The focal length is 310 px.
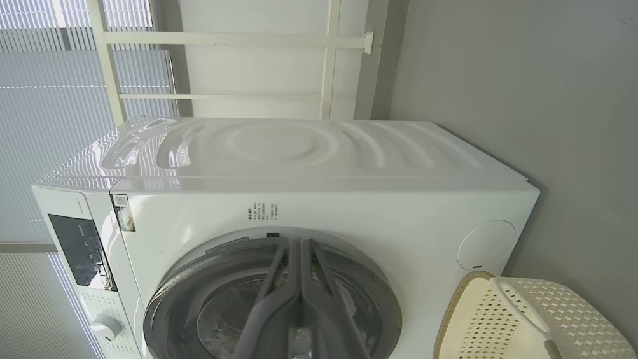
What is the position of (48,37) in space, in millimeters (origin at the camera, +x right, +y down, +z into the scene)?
(-1041, -551, 1098)

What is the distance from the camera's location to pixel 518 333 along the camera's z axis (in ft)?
1.84

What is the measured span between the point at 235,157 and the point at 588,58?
1.794 feet

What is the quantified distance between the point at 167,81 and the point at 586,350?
130.8 centimetres

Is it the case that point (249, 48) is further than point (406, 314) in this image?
Yes

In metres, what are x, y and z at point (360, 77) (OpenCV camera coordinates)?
(0.150, -0.377, 1.191)

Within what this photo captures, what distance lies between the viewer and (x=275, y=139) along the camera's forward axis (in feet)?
2.10

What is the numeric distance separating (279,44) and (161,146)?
67.8 centimetres

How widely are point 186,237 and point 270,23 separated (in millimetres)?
896

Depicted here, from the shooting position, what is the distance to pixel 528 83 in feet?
1.87

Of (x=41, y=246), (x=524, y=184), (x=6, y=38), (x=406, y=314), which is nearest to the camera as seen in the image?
(x=524, y=184)

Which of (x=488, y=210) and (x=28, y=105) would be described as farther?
(x=28, y=105)

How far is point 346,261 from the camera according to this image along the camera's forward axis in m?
0.46

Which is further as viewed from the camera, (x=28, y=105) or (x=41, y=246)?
(x=41, y=246)

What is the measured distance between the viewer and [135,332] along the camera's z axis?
546 mm

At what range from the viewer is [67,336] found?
5.708ft

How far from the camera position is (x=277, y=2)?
1074 mm

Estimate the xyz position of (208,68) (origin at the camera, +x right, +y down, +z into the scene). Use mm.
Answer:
(-400, -402, 1111)

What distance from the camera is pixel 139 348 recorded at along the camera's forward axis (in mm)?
564

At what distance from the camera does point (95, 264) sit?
47.5 cm

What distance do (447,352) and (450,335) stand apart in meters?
0.04

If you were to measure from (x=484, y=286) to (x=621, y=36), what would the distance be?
1.269ft

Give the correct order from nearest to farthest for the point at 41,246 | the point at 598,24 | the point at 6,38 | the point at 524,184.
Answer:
the point at 598,24
the point at 524,184
the point at 6,38
the point at 41,246
